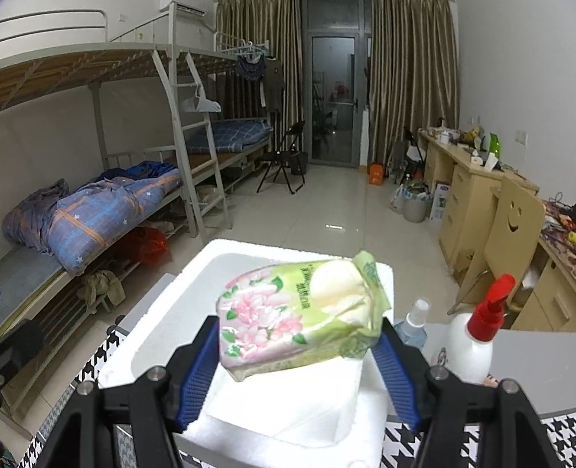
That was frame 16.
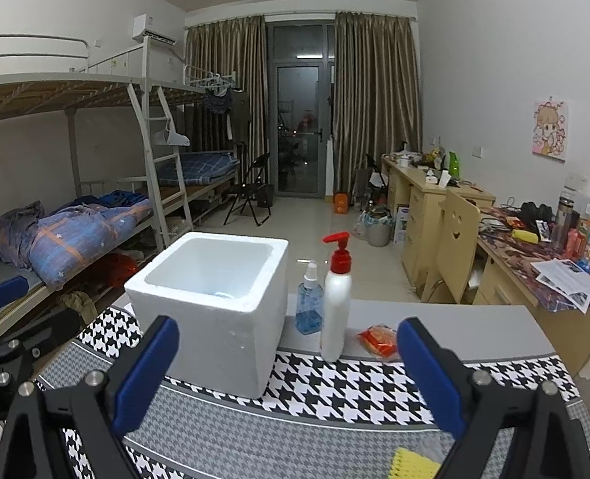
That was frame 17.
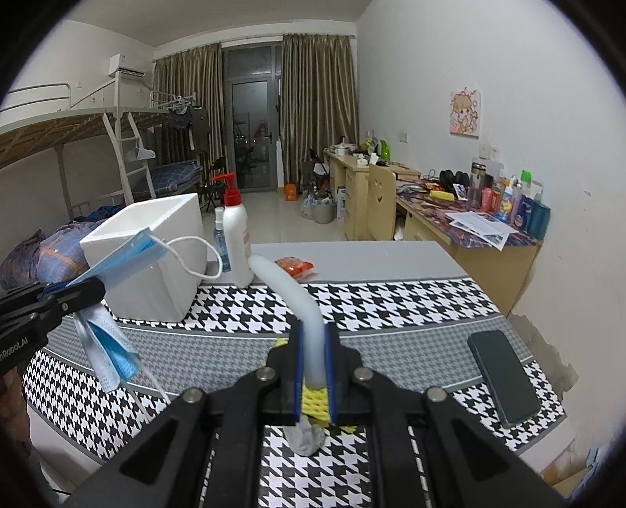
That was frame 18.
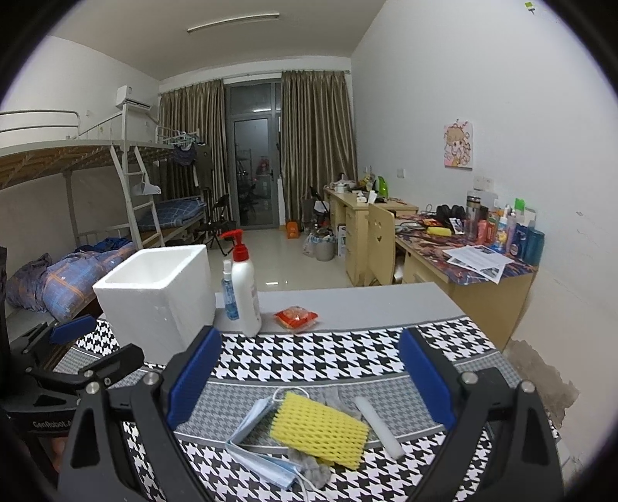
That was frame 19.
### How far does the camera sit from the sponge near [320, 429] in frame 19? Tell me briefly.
Looks like 20.7cm.

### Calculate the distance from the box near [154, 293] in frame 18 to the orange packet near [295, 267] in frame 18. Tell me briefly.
My estimate is 24.7cm.

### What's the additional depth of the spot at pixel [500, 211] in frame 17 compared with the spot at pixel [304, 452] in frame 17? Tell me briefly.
89.3cm farther.

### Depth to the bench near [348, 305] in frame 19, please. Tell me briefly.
52.5cm or so.

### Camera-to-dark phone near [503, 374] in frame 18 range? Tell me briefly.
22.4cm.

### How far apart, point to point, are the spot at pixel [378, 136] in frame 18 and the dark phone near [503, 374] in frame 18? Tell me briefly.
I'd say 296.8cm.

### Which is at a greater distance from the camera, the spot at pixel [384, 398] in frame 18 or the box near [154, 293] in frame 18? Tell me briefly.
The box near [154, 293] in frame 18 is further away.

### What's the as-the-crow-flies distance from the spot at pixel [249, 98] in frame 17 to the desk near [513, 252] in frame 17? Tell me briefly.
Straight line: 363.3cm.

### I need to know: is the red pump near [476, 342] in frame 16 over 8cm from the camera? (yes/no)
Yes.

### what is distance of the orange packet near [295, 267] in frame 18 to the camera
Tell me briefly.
Around 43.2cm.

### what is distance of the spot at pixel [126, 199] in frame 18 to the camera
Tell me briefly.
Roughly 149.1cm from the viewpoint.

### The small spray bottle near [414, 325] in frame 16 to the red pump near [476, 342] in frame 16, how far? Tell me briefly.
About 7.9cm.

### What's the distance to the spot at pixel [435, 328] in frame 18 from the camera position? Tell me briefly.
33.1cm or so.

